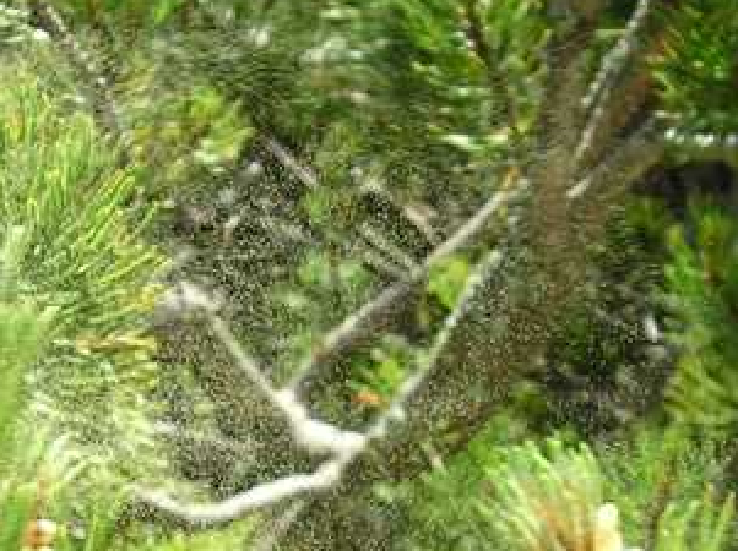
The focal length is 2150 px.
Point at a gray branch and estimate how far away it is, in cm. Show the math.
Pixel: (391, 302)
Endpoints: (292, 390), (513, 187)
Span in pixels = √((513 − 292)² + (390 − 187)²) = 300 px
Physical span ≈ 8.0 cm
Distance from the camera = focal length × physical span / span in pixels = 2150 × 8.0 / 300 = 57.3 cm
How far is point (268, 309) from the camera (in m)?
0.640
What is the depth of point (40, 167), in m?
0.412
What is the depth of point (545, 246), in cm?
46.0
